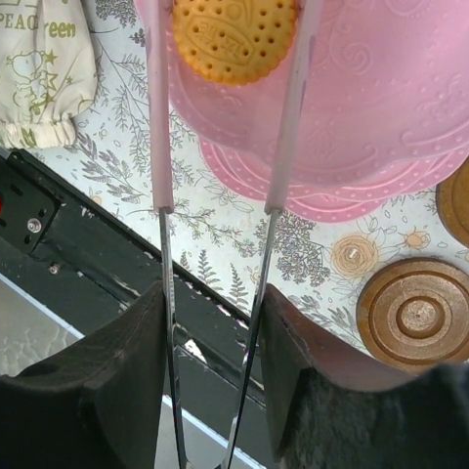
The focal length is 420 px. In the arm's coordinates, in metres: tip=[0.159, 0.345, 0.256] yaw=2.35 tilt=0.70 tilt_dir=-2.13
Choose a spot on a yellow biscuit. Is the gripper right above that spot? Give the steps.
Yellow biscuit: pixel (234, 33)
Going straight down, the gripper lands at: (271, 207)
Offset right in the picture ≈ 0.004 m
Offset up in the picture ≈ 0.090 m
Picture right, in the arm's axes = (cos(yaw), sin(yaw)) = (cos(2.35), sin(2.35)) = (-0.703, 0.711)
Picture up, in the arm's axes = (-sin(yaw), cos(yaw)) = (-0.711, -0.703)
Move = offset right × picture right + offset up × picture up = 0.004 × (-0.703, 0.711) + 0.090 × (-0.711, -0.703) = (-0.067, -0.060) m
Target = tip + move = (0.159, 0.345) + (-0.067, -0.060) = (0.092, 0.285) m
Length of the move = √((-0.067)² + (-0.060)²) = 0.090 m
Lined up (within 0.02 m)? 0.090 ≥ 0.02, so no
